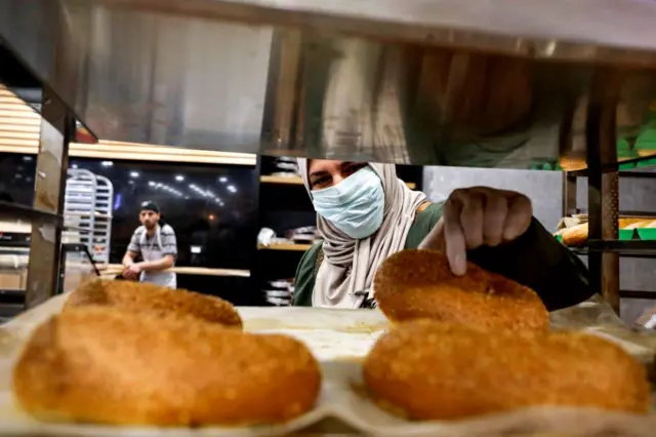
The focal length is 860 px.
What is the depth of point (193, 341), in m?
0.708
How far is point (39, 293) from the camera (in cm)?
94.7
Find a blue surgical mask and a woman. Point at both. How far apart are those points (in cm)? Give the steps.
Blue surgical mask: pixel (353, 203), depth: about 154.3 cm
Woman: pixel (415, 223), depth: about 160.0 cm
Difference across the image: about 12.3 cm
Depth difference = 160.0 - 154.3 = 5.7 cm
Total distance = sqrt(difference across the image^2 + depth difference^2) = sqrt(12.3^2 + 5.7^2) = 13.6 cm
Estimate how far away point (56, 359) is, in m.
0.688
